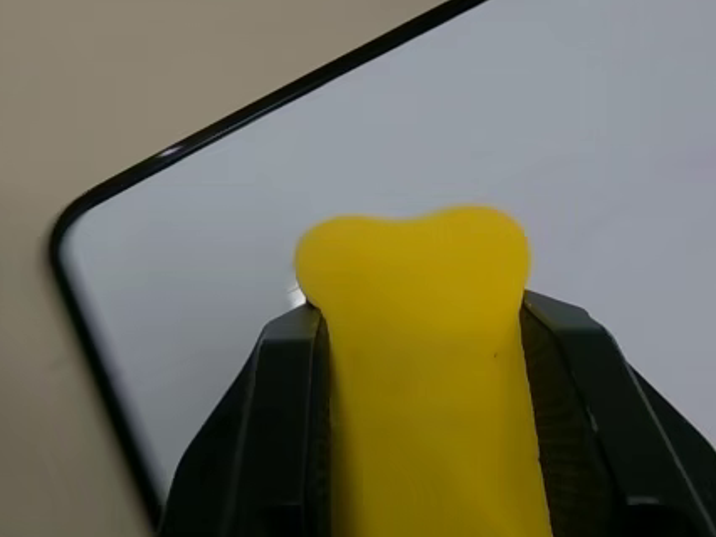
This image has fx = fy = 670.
Could you tell me how far apart the surface at (515, 497) and the surface at (318, 242) really are?
Answer: around 4.4 cm
Can you measure the surface at (263, 381) to the surface at (427, 500)?
Answer: around 2.6 cm
the depth at the surface at (654, 484)?
Answer: around 6.3 cm
What distance separates the surface at (263, 381) from the camera?
Answer: around 7.8 cm
Say the depth of the surface at (446, 479).
Answer: around 8.4 cm
What's the camera's distance to the surface at (385, 89)?
Answer: around 14.3 cm
Please report the distance between the lens and the surface at (515, 497).
Answer: around 8.4 cm
How far from the surface at (654, 484) is the surface at (385, 89)?
Answer: around 10.2 cm
